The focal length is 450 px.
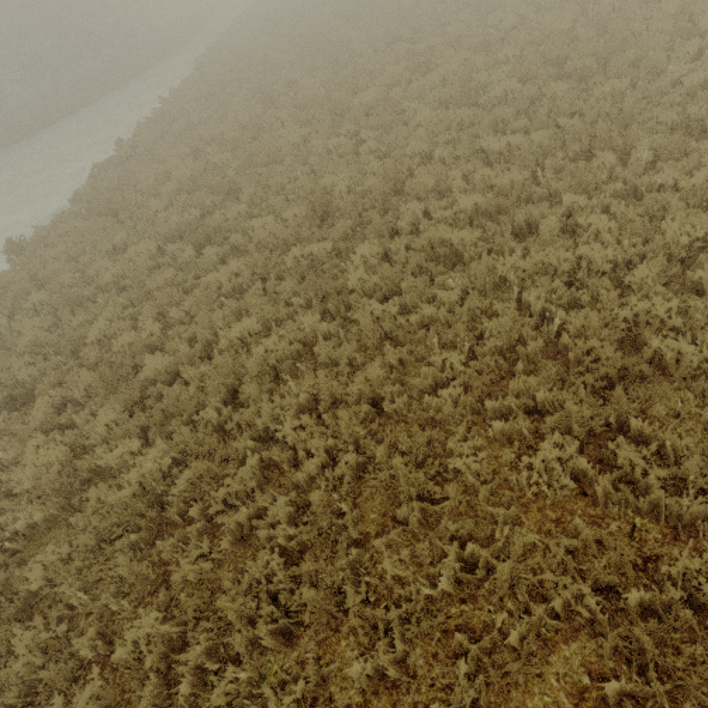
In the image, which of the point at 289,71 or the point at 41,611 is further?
the point at 289,71

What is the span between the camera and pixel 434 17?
1801 centimetres

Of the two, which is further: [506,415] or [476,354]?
[476,354]

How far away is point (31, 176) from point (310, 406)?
28334 millimetres

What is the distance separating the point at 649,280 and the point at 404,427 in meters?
3.73

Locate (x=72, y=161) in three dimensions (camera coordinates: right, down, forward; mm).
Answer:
(-15611, -10850, 25475)

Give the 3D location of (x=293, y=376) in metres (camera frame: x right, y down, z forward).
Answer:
(-0.95, 0.33, 7.37)

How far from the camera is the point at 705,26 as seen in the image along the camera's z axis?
965 centimetres

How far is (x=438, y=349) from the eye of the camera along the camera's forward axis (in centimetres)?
634

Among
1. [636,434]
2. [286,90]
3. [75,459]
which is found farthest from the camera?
[286,90]

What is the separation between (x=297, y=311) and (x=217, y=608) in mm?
4904

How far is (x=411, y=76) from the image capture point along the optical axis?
47.3ft

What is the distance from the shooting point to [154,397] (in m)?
7.96

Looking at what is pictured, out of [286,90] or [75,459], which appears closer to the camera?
[75,459]

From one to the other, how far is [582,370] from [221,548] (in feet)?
15.5

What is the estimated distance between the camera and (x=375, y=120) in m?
12.1

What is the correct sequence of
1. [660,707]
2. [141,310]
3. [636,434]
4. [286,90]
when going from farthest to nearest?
[286,90] > [141,310] > [636,434] > [660,707]

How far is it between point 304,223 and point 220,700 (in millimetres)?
8114

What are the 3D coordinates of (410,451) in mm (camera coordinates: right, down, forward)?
(698, 1150, 5495)

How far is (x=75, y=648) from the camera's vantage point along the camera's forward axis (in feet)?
17.9

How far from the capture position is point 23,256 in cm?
1451

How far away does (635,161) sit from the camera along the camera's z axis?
713 cm

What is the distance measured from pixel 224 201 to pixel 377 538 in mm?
10533
